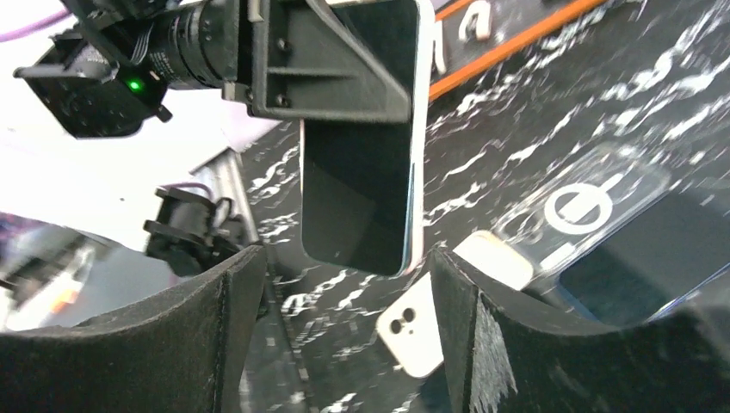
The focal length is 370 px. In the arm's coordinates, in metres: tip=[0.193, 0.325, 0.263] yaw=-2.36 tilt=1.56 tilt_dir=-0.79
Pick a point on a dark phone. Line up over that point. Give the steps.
Dark phone: at (665, 253)
Going straight down, the gripper lands at: (477, 390)
Offset right in the picture: about 0.178 m
Offset up in the picture: about 0.084 m
Picture right, in the arm's axes = (cos(yaw), sin(yaw)) = (cos(-2.36), sin(-2.36)) = (-0.710, -0.704)
Picture up, in the arm's axes = (-sin(yaw), cos(yaw)) = (0.704, -0.710)
Move = offset right * picture right + offset up * picture up = 0.178 * (-0.710, -0.704) + 0.084 * (0.704, -0.710) = (-0.067, -0.185) m
Target = tip + move = (0.193, 0.325) + (-0.067, -0.185) = (0.126, 0.140) m
Length of the move = sqrt((-0.067)^2 + (-0.185)^2) = 0.197 m
Lined up already (within 0.02 m)? 0.197 >= 0.02, so no
